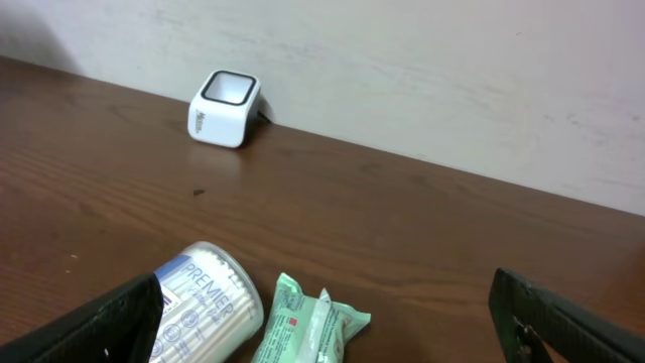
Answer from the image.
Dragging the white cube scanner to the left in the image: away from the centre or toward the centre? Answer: away from the centre
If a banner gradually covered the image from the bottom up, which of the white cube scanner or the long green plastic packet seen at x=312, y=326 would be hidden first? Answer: the long green plastic packet
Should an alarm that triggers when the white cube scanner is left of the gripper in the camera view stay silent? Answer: no
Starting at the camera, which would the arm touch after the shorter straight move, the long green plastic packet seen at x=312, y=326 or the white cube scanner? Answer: the long green plastic packet
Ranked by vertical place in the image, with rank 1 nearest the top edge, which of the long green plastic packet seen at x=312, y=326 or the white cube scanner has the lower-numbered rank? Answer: the white cube scanner
